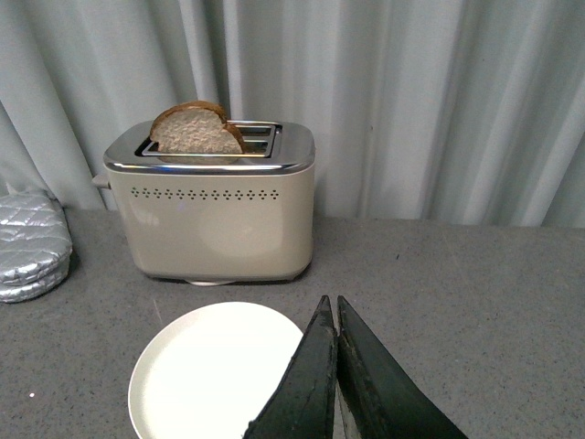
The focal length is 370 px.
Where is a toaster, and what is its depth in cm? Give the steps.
Pixel: (210, 219)
Edges: (117, 203), (313, 203)
Size in pixels = 313 - 117 = 196 px
Real size ≈ 23.7 cm
Depth = focal length · real size / size in pixels = 370 · 23.7 / 196 = 44.7 cm
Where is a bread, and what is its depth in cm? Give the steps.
Pixel: (192, 127)
Edges: (152, 125), (237, 128)
Size in pixels = √((237 - 152)² + (128 - 125)²) = 85 px
Real size ≈ 9.6 cm
Depth = focal length · real size / size in pixels = 370 · 9.6 / 85 = 41.8 cm
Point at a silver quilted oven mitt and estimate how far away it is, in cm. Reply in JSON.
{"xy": [35, 240], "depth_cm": 52.3}
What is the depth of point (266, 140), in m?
0.461
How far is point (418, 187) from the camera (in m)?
0.616
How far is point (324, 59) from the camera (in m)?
0.533
